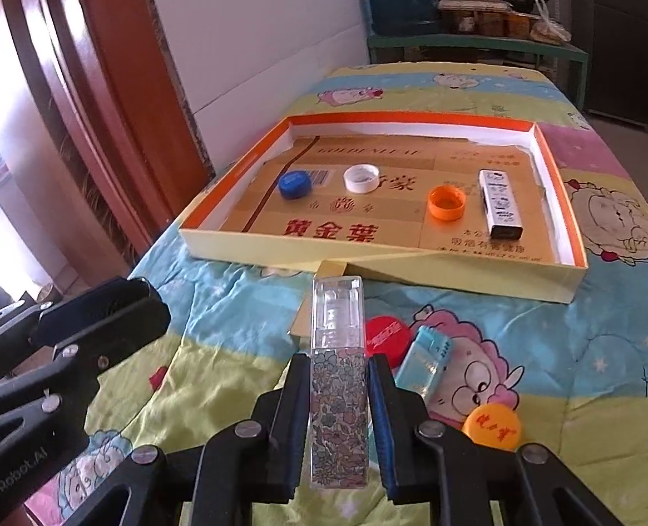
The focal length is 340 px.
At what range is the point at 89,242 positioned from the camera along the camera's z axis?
54.5 centimetres

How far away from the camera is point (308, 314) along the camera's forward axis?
7.85 inches

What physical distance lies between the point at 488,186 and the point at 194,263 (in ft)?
0.841

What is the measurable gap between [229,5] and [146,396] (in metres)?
0.511

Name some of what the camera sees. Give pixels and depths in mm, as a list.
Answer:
- tray (570,276): 164 mm

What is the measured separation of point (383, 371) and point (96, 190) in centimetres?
52.0

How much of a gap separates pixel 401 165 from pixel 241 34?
1.144ft

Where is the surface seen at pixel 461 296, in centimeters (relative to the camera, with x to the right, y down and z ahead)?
(8.7, 2.1, 20.2)

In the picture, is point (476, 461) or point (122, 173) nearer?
point (476, 461)

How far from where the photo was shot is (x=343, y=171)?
325 millimetres

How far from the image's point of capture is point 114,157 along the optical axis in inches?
13.27

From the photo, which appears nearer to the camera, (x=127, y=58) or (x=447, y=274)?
(x=447, y=274)

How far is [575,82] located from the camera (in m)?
1.600

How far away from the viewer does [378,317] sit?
0.194 metres

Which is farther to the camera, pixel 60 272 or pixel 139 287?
pixel 60 272

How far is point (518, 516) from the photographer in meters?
0.050

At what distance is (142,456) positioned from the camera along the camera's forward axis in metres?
0.064

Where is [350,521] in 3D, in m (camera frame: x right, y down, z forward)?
(0.011, 0.120, 0.125)
